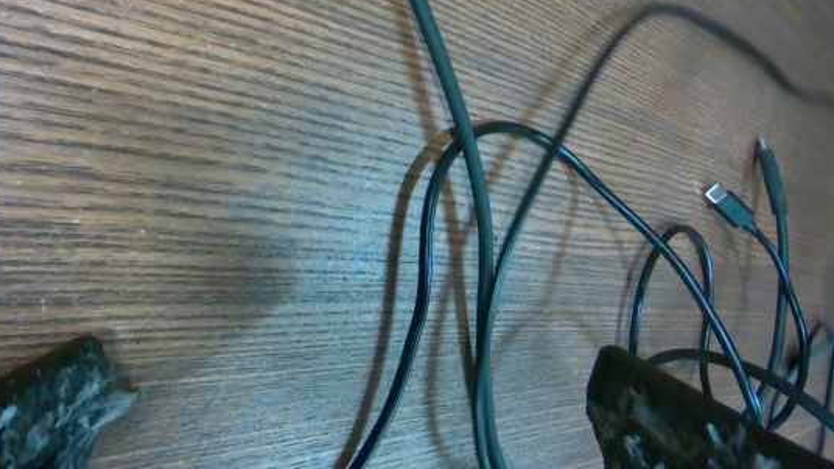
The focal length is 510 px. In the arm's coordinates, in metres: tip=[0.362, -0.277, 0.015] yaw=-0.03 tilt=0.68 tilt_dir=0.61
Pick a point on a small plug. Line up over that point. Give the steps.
Small plug: at (724, 201)
Going straight down, the gripper lands at: (281, 323)
Error right in the image ~ 0.230 m
Error up in the image ~ 0.020 m
Image right, in the arm's axes = (cos(yaw), sin(yaw)) = (cos(-0.03), sin(-0.03)) = (1.000, -0.030)
Image up, in the arm's axes = (-sin(yaw), cos(yaw)) = (0.030, 1.000)
Move = error right * image right + error up * image up = 0.230 * (1.000, -0.030) + 0.020 * (0.030, 1.000) = (0.231, 0.013) m
Goal = tip + move = (0.362, -0.277) + (0.231, 0.013) = (0.593, -0.264) m
Length of the move = sqrt(0.231**2 + 0.013**2) = 0.231 m
Lined up before the move (within 0.02 m)? 0.231 >= 0.02, so no
